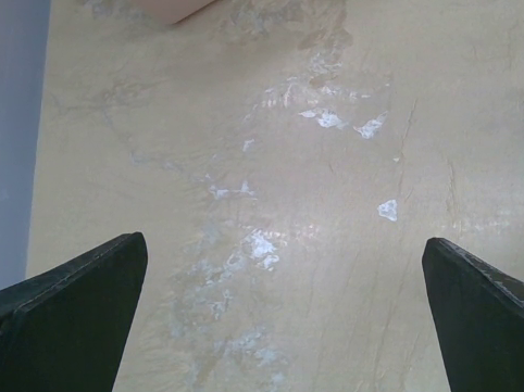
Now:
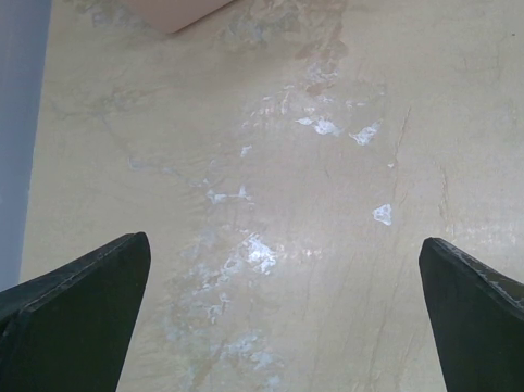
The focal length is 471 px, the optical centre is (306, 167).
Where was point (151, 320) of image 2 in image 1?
[155, 316]
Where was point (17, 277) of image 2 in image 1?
[24, 272]
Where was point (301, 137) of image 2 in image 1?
[305, 130]
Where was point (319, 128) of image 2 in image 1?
[322, 121]
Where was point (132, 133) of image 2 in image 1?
[133, 127]
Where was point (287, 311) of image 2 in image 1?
[291, 308]
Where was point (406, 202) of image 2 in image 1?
[412, 197]
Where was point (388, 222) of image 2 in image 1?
[393, 217]
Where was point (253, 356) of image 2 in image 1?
[257, 353]
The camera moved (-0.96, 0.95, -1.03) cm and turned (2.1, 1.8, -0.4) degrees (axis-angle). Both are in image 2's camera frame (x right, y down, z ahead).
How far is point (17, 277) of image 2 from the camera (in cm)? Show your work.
Match in image 1: (24, 272)
Lens distortion: small
With the camera's turn undone = (24, 272) rotated by (-2.1, -1.8, 0.4) degrees = (0, 290)
Disparity in x = 0 - 17 = -17 px
Pixels from centre = 0 - 306 = -306 px
Depth = (focal length * move right - pixels from centre * move ahead) / disparity = (471 * (-0.96) - (-306) * (-1.03)) / (-17) = (-452.16 - 315.18) / (-17) = -767.34 / (-17) = 45.1 cm
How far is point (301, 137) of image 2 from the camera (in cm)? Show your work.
Match in image 1: (305, 130)
Lens distortion: small
With the camera's turn undone = (305, 130) rotated by (-2.1, -1.8, 0.4) degrees = (290, 147)
Disparity in x = 290 - 301 = -11 px
Pixels from centre = 290 - 306 = -16 px
Depth = (focal length * move right - pixels from centre * move ahead) / disparity = (471 * (-0.96) - (-16) * (-1.03)) / (-11) = (-452.16 - 16.48) / (-11) = -468.64 / (-11) = 42.6 cm
